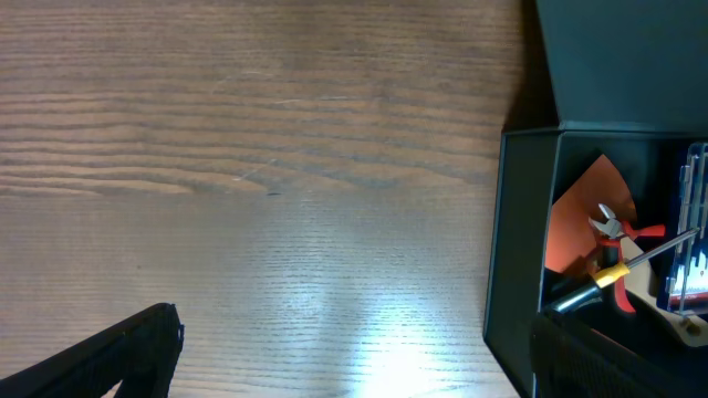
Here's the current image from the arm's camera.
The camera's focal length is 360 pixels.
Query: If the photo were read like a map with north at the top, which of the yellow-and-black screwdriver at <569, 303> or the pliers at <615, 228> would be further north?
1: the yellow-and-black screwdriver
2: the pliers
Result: 2
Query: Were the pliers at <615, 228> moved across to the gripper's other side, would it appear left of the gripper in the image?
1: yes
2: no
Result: 1
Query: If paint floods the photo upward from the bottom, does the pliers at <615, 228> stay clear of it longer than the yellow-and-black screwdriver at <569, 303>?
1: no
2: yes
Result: 2
